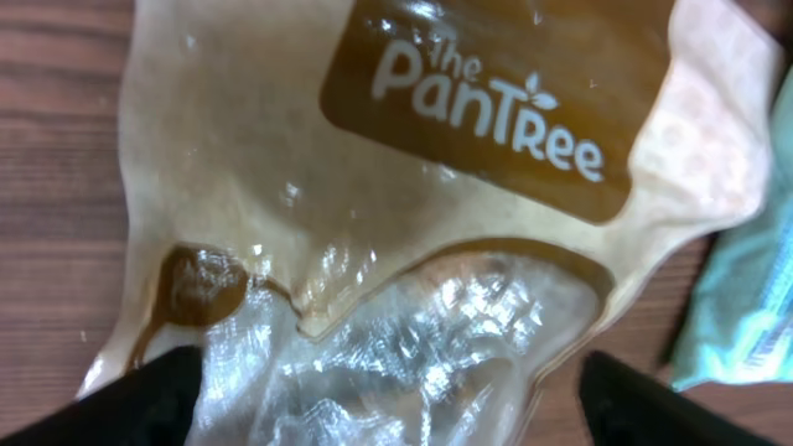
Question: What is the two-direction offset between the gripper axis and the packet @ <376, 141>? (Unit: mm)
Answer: It's 3mm left and 52mm up.

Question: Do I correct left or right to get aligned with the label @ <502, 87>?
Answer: I'd say right.

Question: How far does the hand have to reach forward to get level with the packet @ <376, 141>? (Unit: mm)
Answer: The packet @ <376, 141> is 8mm ahead.

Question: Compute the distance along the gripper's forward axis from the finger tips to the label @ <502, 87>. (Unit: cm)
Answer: Roughly 1.6cm.

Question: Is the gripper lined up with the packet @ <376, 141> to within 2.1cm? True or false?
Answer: False

